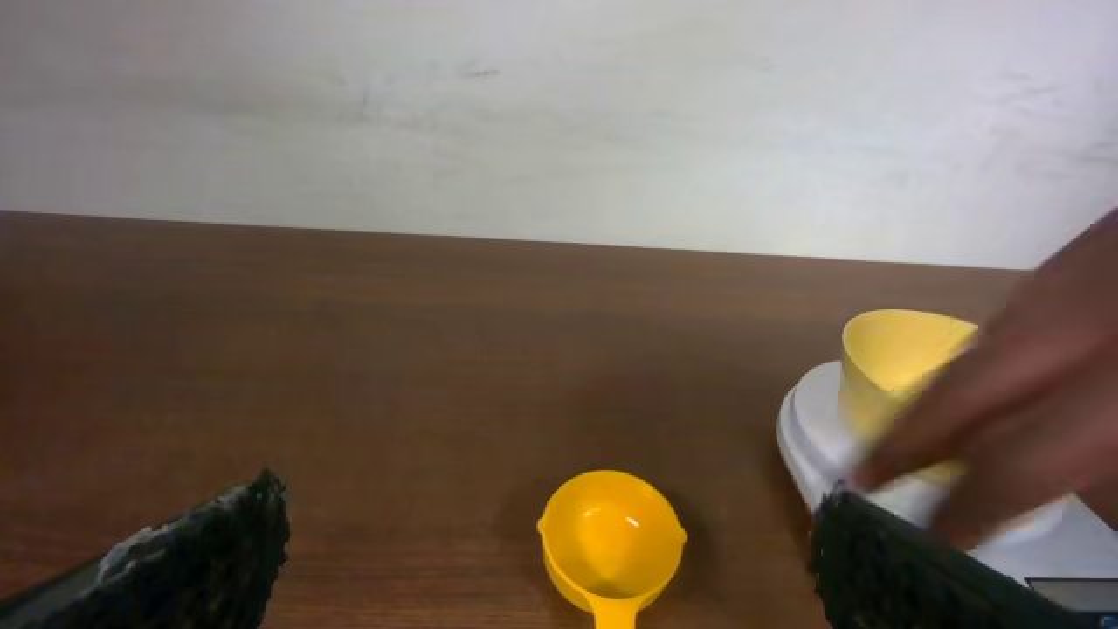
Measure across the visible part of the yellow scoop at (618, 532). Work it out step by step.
Physical size ~ 6.7 cm
Opposite edges: (561, 593), (657, 492)
Size in the image = sqrt((657 - 561)**2 + (593 - 492)**2) = 139 px
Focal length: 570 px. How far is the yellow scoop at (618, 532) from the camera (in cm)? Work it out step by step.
Distance = focal length * physical size / size in the image = 570 * 6.7 / 139 = 27.5 cm
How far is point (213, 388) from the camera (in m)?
0.375
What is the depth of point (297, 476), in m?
0.316
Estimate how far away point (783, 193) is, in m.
0.611
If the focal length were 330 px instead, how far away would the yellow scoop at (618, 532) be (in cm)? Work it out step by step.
Distance = focal length * physical size / size in the image = 330 * 6.7 / 139 = 15.9 cm
